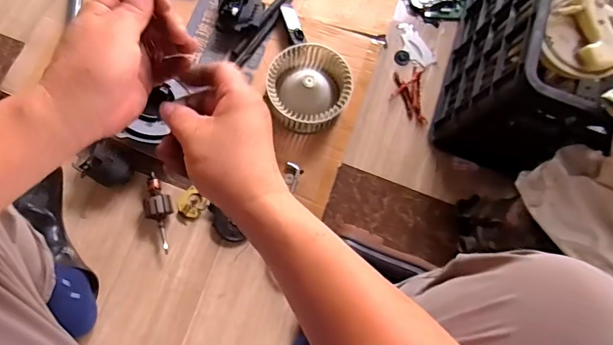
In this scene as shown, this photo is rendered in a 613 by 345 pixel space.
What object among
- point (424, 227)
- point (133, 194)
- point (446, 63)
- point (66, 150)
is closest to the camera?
point (66, 150)

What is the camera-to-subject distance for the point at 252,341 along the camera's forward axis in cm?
74.3

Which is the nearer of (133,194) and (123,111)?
(123,111)

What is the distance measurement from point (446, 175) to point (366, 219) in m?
0.18

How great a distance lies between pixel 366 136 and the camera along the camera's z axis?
84.7 cm

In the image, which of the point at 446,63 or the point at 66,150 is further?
the point at 446,63

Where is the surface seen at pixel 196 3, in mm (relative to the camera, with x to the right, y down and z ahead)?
(-218, -336, 827)

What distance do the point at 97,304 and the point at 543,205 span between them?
673mm

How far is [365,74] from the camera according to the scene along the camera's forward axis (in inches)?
32.43

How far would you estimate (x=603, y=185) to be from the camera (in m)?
0.63

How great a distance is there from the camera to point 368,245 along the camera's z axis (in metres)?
0.74

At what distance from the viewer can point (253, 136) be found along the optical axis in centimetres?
30.5

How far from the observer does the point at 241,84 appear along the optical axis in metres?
0.32

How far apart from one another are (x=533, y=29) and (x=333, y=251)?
0.49 metres

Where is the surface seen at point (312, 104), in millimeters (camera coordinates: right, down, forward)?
(6, -115, 748)

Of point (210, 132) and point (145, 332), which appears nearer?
point (210, 132)

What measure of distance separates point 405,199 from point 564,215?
0.820 feet

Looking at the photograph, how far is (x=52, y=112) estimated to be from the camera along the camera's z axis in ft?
0.83

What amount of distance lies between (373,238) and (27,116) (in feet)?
1.91

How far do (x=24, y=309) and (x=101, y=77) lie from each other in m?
0.21

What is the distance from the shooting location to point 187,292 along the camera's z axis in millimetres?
728

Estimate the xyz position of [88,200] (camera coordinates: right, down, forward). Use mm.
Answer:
(-384, 50, 724)

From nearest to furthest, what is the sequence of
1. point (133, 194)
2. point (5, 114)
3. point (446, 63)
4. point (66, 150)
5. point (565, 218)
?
point (5, 114) → point (66, 150) → point (565, 218) → point (133, 194) → point (446, 63)
